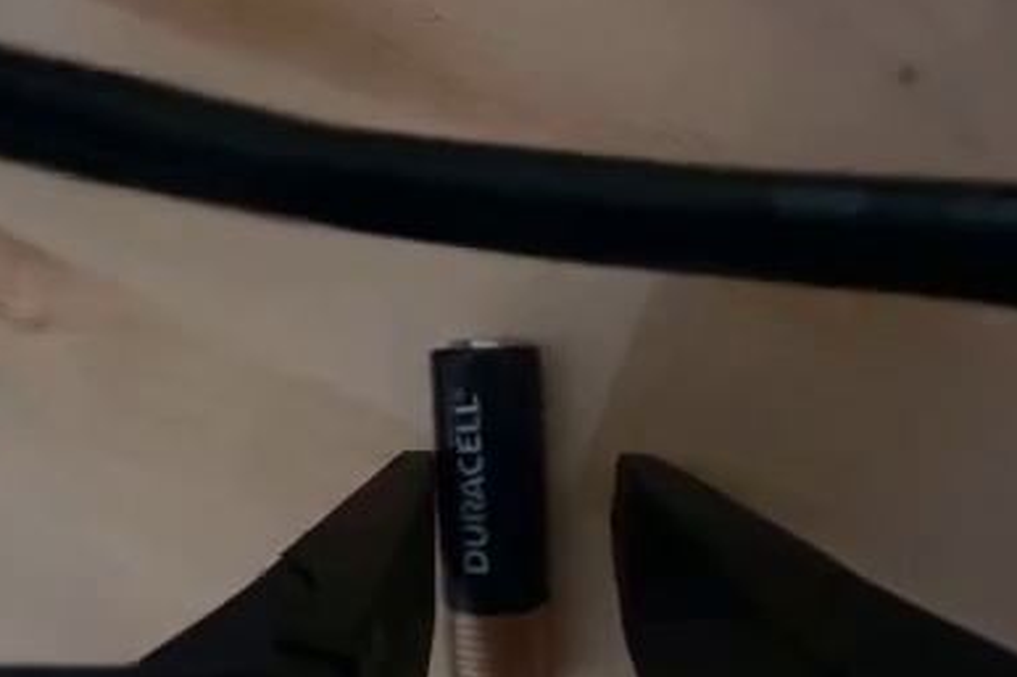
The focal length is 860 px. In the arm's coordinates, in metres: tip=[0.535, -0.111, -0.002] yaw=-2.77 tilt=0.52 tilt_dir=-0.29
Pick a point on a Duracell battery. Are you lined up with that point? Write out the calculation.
Duracell battery: pixel (491, 438)
Where the gripper would land: (519, 491)
Offset right in the image ≈ 0.005 m (measured in the arm's xy plane; from this camera angle, the point appears left of the landing spot)
Offset up in the image ≈ 0.010 m
Image right, in the arm's axes = (cos(yaw), sin(yaw)) = (cos(-2.77), sin(-2.77)) = (-0.932, -0.363)
Image up, in the arm's axes = (-sin(yaw), cos(yaw)) = (0.363, -0.932)
Move = offset right × image right + offset up × image up = 0.005 × (-0.932, -0.363) + 0.010 × (0.363, -0.932) = (-0.001, -0.011) m
Target = tip + move = (0.535, -0.111) + (-0.001, -0.011) = (0.534, -0.122) m
Length of the move = √((-0.001)² + (-0.011)²) = 0.011 m
Lined up (within 0.02 m)? 0.011 < 0.02, so yes
